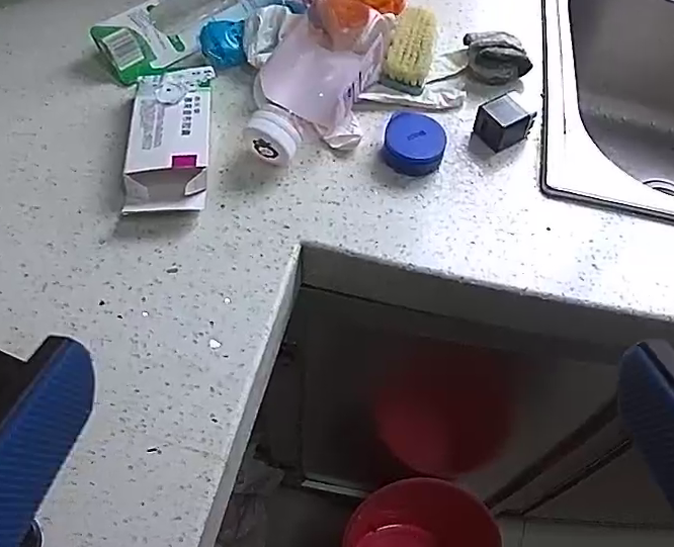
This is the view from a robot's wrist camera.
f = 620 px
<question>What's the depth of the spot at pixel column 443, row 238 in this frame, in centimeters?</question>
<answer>40 centimeters</answer>
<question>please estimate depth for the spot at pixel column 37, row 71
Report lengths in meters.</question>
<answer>0.47 meters</answer>
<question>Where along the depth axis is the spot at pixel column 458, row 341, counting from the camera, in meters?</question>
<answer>0.46 meters</answer>
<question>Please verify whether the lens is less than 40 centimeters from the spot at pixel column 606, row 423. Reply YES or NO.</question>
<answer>NO</answer>
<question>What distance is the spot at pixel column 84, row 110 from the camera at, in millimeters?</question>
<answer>446 millimeters</answer>
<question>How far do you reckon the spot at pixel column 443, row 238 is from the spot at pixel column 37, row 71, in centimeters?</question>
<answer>36 centimeters</answer>
